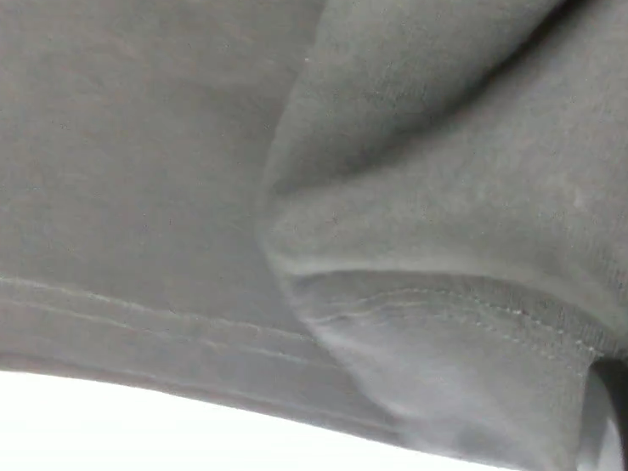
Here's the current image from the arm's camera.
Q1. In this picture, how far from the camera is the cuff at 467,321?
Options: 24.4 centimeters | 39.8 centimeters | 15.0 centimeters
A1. 15.0 centimeters

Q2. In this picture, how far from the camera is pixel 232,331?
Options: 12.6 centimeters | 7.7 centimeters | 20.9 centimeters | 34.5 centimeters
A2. 20.9 centimeters

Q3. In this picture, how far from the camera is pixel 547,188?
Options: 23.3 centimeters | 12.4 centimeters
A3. 12.4 centimeters

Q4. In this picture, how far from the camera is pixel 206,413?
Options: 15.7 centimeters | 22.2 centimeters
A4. 22.2 centimeters

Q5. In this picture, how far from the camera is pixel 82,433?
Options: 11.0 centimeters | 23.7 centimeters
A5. 23.7 centimeters

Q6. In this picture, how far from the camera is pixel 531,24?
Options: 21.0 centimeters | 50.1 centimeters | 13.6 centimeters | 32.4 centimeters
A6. 13.6 centimeters

